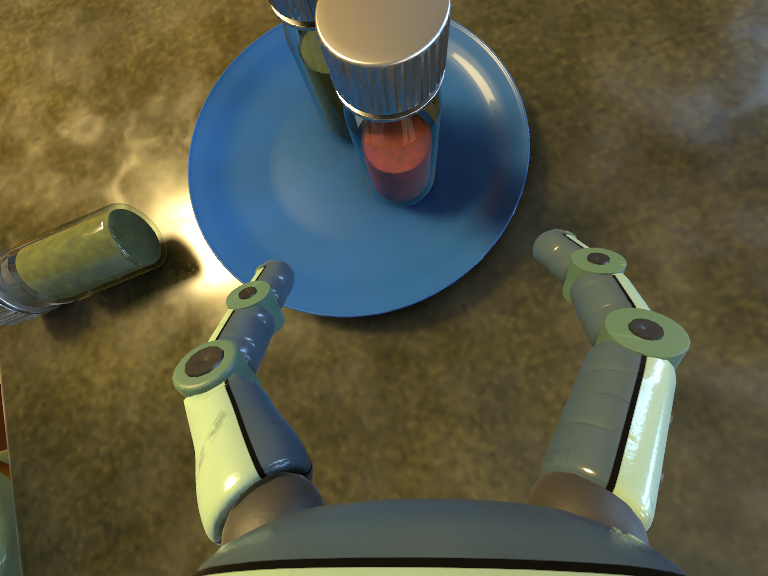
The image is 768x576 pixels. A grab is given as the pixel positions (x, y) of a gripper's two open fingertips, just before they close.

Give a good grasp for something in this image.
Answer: [[104, 211], [126, 320]]

